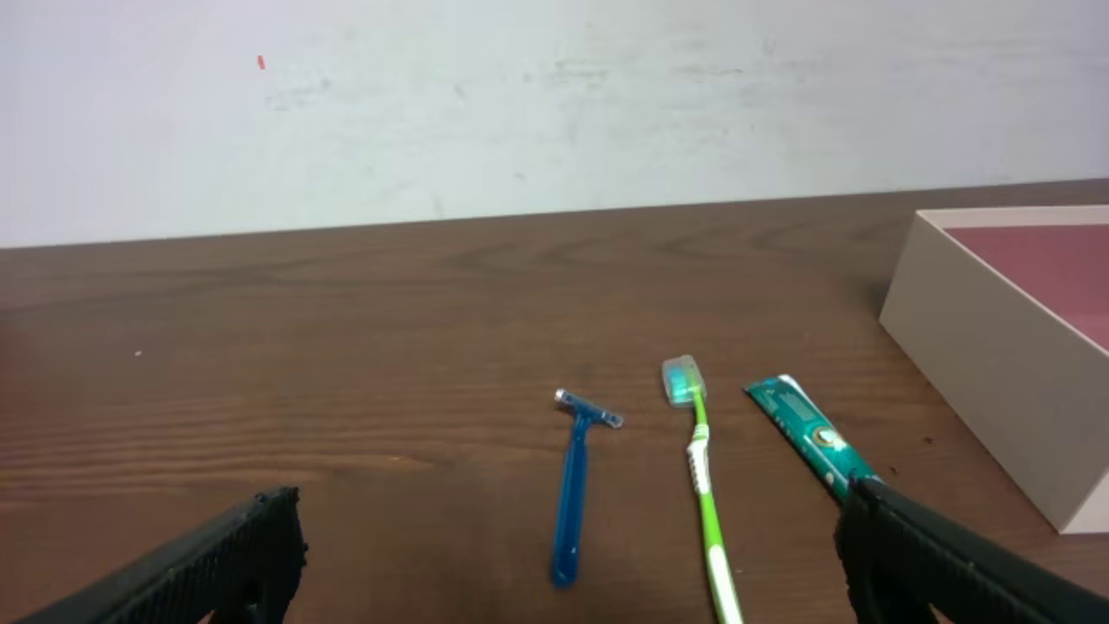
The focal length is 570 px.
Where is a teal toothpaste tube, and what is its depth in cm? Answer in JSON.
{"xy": [834, 460], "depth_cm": 29.6}
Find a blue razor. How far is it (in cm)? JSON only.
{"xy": [591, 415], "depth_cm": 34.9}
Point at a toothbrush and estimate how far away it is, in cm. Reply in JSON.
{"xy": [683, 382], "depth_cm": 35.8}
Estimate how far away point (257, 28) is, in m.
0.492
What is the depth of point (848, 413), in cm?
35.0
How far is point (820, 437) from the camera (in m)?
0.312
